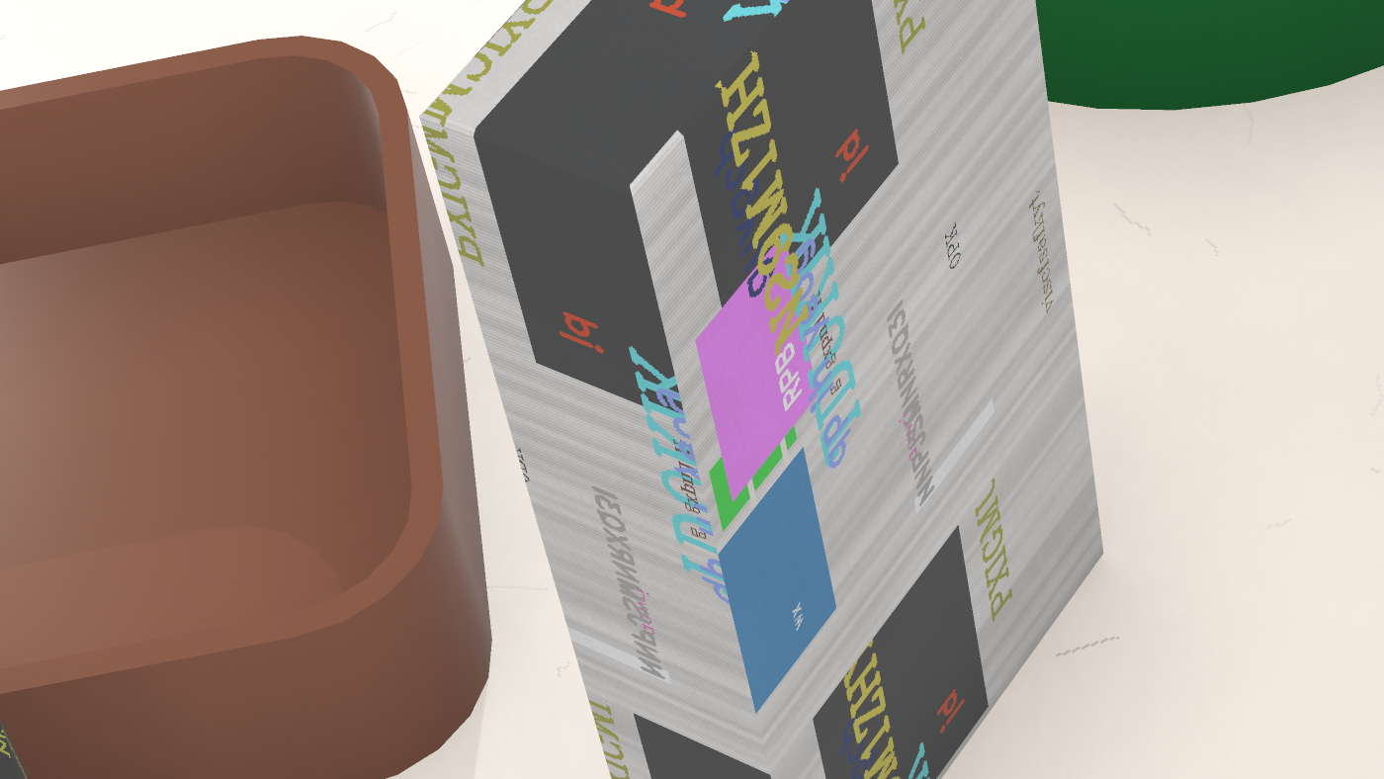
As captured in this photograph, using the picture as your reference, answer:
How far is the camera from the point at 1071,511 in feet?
2.063

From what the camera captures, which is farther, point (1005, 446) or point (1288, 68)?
point (1288, 68)

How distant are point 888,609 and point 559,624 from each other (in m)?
0.090

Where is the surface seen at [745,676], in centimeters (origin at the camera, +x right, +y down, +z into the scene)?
(0.8, 4.1, 55.0)

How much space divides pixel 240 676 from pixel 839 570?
0.353 feet

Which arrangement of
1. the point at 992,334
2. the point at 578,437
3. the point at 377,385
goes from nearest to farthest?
1. the point at 578,437
2. the point at 992,334
3. the point at 377,385

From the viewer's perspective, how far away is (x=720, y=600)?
53.9 cm

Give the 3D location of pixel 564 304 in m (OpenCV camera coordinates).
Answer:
(-0.017, -0.011, 0.506)

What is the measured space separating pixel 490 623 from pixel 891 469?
115mm

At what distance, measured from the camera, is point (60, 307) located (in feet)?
2.366

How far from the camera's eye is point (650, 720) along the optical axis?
0.577m

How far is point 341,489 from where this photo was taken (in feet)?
2.230

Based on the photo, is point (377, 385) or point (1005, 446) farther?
point (377, 385)

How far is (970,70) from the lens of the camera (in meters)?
0.545

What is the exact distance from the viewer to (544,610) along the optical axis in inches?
25.91

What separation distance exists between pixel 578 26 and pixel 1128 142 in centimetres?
23.1

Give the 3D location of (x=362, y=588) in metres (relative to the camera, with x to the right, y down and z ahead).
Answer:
(-0.052, 0.031, 0.614)

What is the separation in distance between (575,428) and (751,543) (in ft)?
0.100

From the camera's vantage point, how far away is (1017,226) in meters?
0.575

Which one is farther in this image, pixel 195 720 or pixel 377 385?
pixel 377 385

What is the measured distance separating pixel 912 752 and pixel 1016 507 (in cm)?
4.2

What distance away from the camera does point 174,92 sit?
705 millimetres

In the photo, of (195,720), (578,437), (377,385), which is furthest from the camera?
(377,385)
